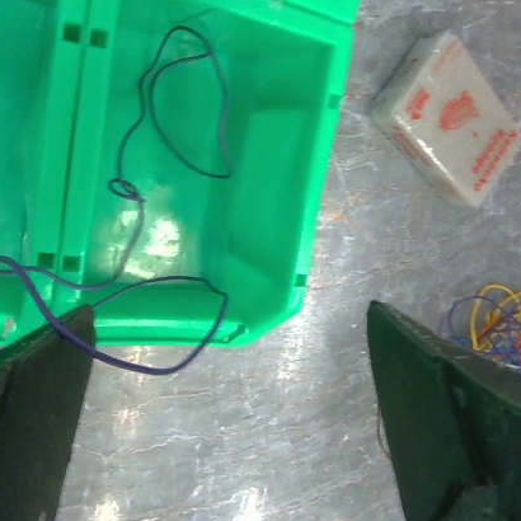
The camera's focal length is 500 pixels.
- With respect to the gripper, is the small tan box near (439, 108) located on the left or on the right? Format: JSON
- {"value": "right"}
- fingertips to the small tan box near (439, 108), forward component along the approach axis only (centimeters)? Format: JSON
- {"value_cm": 20}
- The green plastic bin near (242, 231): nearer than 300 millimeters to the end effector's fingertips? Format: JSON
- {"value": true}
